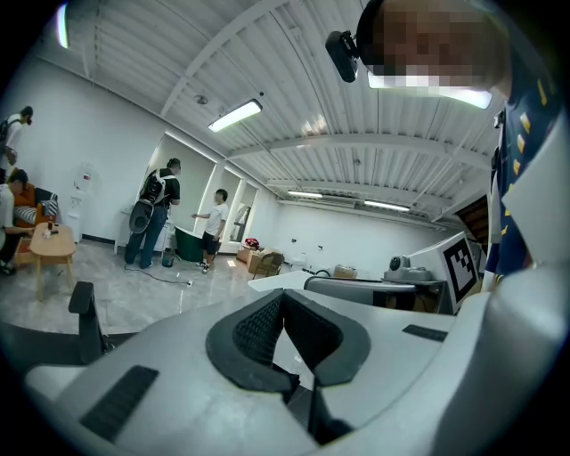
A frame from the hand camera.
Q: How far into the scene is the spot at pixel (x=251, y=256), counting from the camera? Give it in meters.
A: 3.493 meters.
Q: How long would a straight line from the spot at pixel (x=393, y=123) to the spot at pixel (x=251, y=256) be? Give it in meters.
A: 3.935 meters.
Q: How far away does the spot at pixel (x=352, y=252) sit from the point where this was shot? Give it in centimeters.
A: 449.2 centimeters.
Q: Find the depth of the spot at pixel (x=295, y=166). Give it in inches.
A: 136.0 inches.
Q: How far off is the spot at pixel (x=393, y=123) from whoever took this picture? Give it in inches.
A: 49.9 inches.
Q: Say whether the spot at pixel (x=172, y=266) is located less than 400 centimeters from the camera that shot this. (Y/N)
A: Y.
